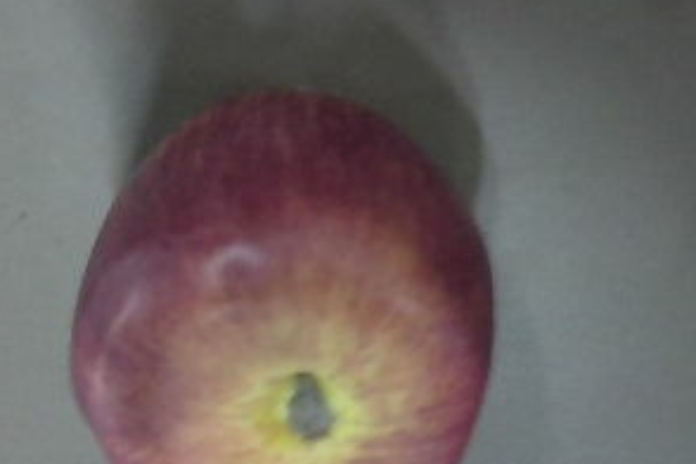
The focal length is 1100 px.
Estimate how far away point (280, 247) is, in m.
0.169
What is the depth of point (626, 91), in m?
0.211
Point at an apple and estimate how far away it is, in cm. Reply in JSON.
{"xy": [282, 334], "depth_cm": 16.9}
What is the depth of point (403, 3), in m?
0.207
